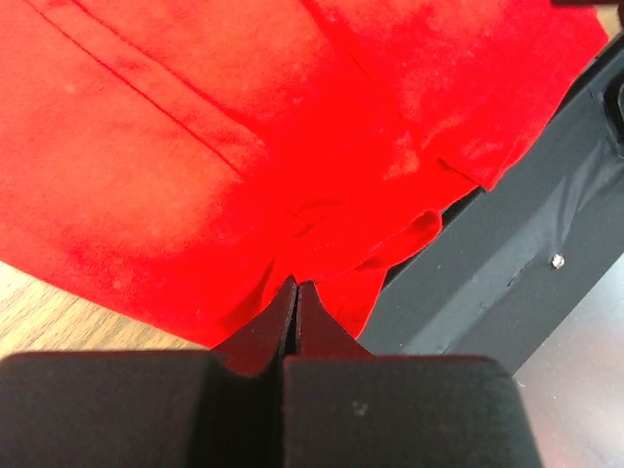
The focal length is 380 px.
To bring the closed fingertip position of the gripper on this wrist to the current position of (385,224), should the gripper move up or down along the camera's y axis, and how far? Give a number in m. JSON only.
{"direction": "up", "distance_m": 0.025}

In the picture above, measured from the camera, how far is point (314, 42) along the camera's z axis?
16.3 cm

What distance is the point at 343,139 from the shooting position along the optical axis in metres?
0.176

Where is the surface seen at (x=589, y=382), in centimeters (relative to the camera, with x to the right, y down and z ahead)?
(20.9, 11.0, 28.7)

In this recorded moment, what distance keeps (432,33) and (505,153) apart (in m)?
0.067

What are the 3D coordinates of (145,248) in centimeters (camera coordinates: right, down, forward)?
(-6.9, 0.4, 15.6)

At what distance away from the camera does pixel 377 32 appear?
16.6 cm

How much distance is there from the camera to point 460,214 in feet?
0.696

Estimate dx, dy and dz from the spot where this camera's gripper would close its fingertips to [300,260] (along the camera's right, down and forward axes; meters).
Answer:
(0.000, -0.009, 0.021)

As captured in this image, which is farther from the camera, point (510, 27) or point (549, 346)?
point (549, 346)

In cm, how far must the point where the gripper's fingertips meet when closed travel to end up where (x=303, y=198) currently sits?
4.5

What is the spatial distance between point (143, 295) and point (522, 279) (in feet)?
0.711

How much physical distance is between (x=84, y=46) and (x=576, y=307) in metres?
0.318

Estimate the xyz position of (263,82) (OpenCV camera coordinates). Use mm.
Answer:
(-21, -66, 160)

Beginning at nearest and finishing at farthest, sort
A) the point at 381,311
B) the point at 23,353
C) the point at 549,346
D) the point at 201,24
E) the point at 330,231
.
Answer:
the point at 23,353, the point at 201,24, the point at 330,231, the point at 381,311, the point at 549,346

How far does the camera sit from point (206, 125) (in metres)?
0.156

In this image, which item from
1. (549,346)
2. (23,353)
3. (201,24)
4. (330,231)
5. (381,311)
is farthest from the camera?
(549,346)

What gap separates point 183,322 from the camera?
0.166m

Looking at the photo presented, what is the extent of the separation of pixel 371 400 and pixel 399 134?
167 mm

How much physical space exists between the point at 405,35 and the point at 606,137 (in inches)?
6.32

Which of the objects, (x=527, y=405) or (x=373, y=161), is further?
(x=527, y=405)

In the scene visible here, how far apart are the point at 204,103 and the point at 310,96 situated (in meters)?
0.046

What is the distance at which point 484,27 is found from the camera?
184 mm

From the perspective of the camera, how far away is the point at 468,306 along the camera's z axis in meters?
0.228

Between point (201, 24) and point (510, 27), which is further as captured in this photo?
point (510, 27)

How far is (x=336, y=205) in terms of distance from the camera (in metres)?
0.180

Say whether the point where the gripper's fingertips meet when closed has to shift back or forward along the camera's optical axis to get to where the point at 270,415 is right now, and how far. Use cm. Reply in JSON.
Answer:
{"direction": "back", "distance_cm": 9.5}
